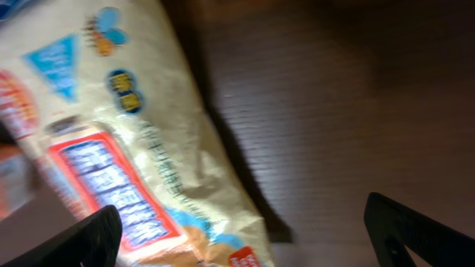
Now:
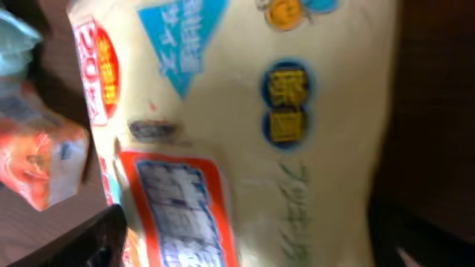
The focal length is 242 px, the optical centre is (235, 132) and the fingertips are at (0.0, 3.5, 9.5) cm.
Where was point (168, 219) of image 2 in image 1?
[94, 182]
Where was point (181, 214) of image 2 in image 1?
[101, 174]
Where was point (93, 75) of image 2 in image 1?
[7, 103]
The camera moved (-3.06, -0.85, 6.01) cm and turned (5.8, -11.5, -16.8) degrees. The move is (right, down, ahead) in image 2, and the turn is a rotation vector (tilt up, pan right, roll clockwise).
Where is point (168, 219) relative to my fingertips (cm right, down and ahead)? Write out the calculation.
In image 1: (94, 182)
Lens distortion: small
Corrected for the turn = (94, 182) rotated by (-5.8, 11.5, 16.8) degrees = (140, 169)
Shift in y = 169 − 219 = -50 px
Pixels from centre = 169 − 132 = 37 px
Depth = (focal length × move down − pixels from centre × move ahead) / shift = (242 × (-0.85) − 37 × 6.01) / (-50) = (-205.7 − 222.37) / (-50) = -428.07 / (-50) = 8.6 cm
Right of the camera = (x − centre x) × depth / focal length = (168 − 235) × 8.6 / 242 = -2.4 cm
Down from the camera = (y − centre y) × depth / focal length = (219 − 132) × 8.6 / 242 = 3.1 cm
Offset = (right, down, depth) − fingertips = (-2.4, 3.1, 8.6) − (0.0, 3.5, 9.5) = (-2.4, -0.4, -0.9) cm
Would closing now pinch that exact spot? maybe
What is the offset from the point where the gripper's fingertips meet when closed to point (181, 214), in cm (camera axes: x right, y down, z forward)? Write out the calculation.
In image 1: (101, 174)
Lens distortion: small
Corrected for the turn = (101, 174) rotated by (-5.8, 11.5, 16.8) degrees = (148, 163)
Shift in y = 163 − 214 = -51 px
Pixels from centre = 163 − 132 = 31 px
Depth = (focal length × move down − pixels from centre × move ahead) / shift = (242 × (-0.85) − 31 × 6.01) / (-51) = (-205.7 − 186.31) / (-51) = -392.01 / (-51) = 7.7 cm
Right of the camera = (x − centre x) × depth / focal length = (181 − 235) × 7.7 / 242 = -1.7 cm
Down from the camera = (y − centre y) × depth / focal length = (214 − 132) × 7.7 / 242 = 2.6 cm
Offset = (right, down, depth) − fingertips = (-1.7, 2.6, 7.7) − (0.0, 3.5, 9.5) = (-1.7, -0.9, -1.8) cm
Would closing now pinch that exact spot? maybe
